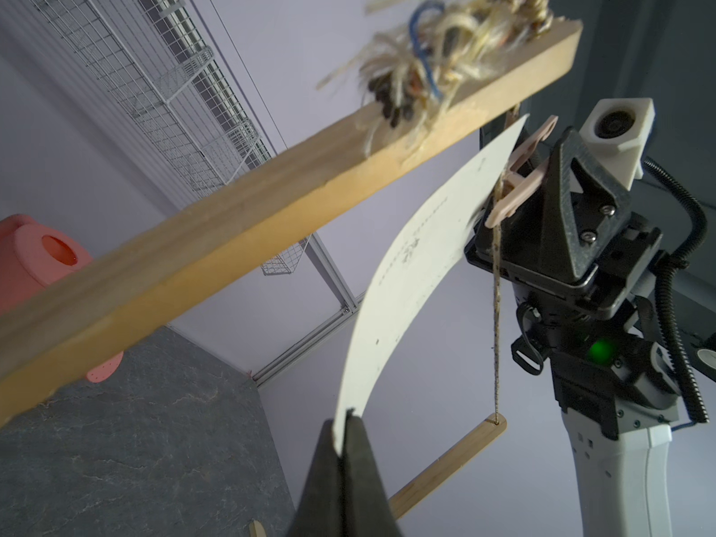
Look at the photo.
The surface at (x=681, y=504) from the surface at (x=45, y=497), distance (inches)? Approx. 38.7 in.
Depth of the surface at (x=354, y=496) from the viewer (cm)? Approx. 6.6 cm.
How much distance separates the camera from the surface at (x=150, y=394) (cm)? Approx. 48.2 cm.
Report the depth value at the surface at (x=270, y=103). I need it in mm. Approx. 533 mm.
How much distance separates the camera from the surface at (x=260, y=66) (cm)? Approx. 49.3 cm.
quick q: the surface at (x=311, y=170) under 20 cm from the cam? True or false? True.
